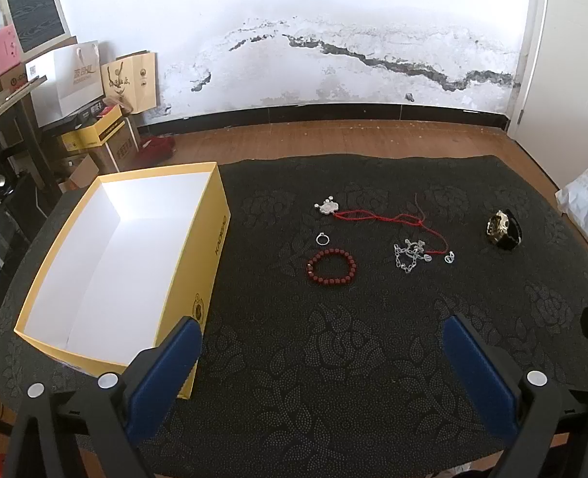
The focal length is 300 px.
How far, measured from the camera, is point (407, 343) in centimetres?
32.5

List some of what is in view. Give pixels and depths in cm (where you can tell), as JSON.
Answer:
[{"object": "silver pendant", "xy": [328, 208], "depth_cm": 48.9}, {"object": "red bead bracelet", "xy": [332, 266]}, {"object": "silver chain", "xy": [408, 255]}, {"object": "red cord necklace", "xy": [386, 219]}, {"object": "black patterned cloth", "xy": [318, 354], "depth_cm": 32.9}, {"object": "small silver ring", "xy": [322, 238]}]

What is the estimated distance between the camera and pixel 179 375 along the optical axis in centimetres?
9.1

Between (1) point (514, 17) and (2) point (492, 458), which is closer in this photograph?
(2) point (492, 458)

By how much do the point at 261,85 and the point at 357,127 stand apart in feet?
1.984

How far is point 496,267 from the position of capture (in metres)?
0.382

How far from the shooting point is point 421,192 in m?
0.509

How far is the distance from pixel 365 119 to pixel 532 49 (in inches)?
48.27

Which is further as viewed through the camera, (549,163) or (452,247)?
(549,163)

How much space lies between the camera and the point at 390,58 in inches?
54.34

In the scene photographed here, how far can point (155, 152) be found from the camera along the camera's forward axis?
1.461 meters

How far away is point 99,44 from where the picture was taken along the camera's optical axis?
3.930 feet

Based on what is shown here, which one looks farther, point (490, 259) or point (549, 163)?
point (549, 163)

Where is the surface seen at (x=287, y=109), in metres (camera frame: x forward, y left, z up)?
(1.623, 0.047, 0.754)

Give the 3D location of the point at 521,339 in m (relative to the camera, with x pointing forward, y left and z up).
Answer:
(0.299, -0.305, -0.140)

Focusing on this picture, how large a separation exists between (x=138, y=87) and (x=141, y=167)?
0.451 m

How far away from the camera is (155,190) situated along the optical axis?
0.456 meters

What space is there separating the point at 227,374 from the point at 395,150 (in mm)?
1404
